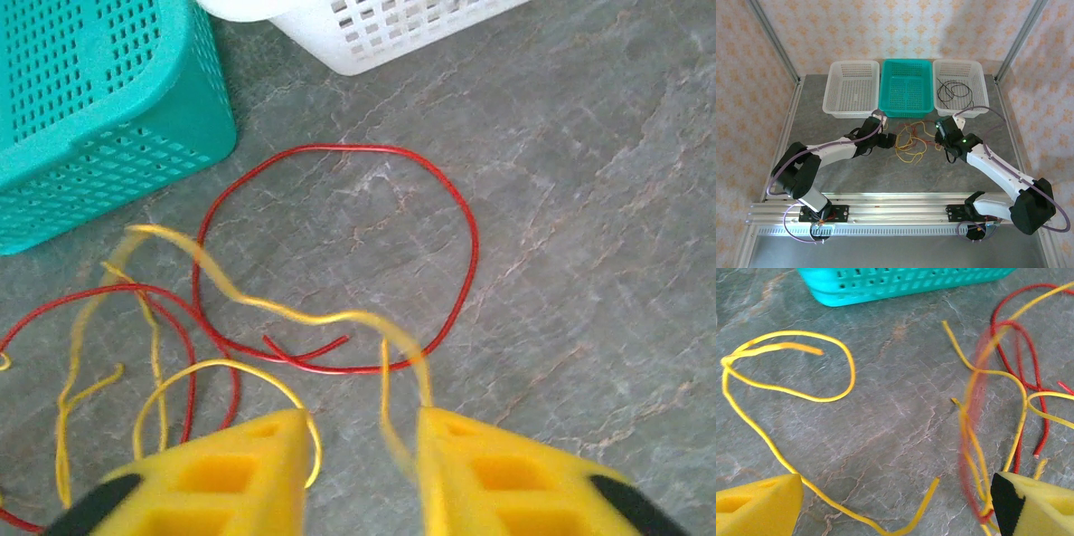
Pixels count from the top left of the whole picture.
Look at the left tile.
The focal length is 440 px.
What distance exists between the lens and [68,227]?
0.957 feet

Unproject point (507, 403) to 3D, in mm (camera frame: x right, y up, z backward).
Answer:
(69, -67, -208)

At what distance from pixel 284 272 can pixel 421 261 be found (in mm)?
79

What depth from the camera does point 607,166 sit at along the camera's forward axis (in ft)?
0.718

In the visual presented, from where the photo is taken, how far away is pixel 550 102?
23.3cm

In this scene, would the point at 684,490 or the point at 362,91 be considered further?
the point at 362,91

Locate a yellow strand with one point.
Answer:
(387, 403)

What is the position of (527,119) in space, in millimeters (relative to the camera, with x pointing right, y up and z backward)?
(89, 79, -235)

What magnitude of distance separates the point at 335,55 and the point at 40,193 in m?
0.172

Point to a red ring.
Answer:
(475, 240)

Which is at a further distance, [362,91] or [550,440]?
[362,91]

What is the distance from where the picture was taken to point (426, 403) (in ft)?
0.715

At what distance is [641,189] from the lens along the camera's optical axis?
212 millimetres

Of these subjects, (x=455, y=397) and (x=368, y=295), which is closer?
(x=455, y=397)

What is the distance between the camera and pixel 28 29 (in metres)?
0.356

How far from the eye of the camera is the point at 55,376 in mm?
281

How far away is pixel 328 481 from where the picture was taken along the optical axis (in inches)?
8.76

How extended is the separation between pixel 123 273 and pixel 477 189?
0.228 metres

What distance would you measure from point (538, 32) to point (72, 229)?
0.321 m
